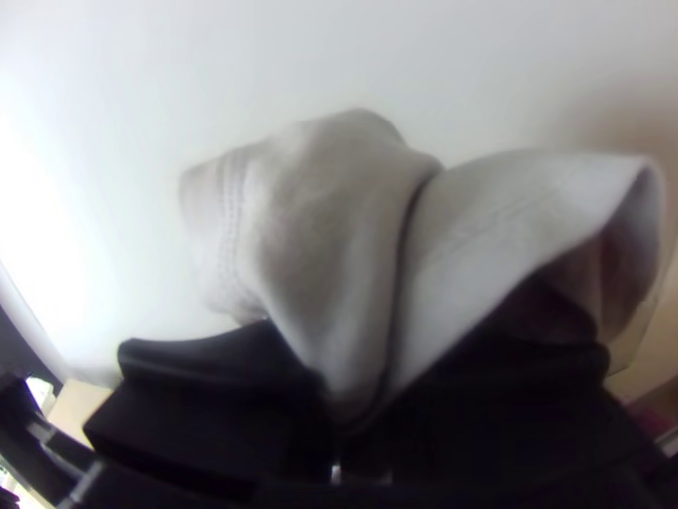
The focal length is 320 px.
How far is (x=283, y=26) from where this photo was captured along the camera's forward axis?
265 mm

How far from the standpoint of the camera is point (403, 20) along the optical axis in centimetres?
25.1

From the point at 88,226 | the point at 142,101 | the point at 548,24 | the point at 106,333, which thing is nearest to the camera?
the point at 548,24

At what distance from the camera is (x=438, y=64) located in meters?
0.273

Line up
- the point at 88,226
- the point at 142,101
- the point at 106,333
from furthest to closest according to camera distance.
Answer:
the point at 106,333 → the point at 88,226 → the point at 142,101

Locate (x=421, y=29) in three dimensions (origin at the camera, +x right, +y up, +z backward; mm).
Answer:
(78, 220, -255)

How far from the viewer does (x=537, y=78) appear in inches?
10.44

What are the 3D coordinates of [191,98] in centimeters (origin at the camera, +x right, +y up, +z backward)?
(-17.5, 17.3, -31.5)

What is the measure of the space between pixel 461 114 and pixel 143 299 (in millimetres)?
588

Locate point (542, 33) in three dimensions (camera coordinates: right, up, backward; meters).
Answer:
(0.217, 0.232, -0.234)

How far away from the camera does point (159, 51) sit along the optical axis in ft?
0.930

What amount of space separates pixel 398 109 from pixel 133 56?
1.112 ft

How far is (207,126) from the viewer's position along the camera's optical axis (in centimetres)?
33.3

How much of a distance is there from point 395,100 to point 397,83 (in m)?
0.018

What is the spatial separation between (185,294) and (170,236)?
111 mm

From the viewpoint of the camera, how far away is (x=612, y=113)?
269mm

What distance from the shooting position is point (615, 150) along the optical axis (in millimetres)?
292

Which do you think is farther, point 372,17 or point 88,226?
point 88,226

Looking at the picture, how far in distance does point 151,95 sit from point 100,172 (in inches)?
6.55

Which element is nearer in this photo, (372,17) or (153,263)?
(372,17)

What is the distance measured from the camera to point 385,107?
30.4 centimetres

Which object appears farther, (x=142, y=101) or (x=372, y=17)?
(x=142, y=101)

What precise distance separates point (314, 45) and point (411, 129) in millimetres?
134
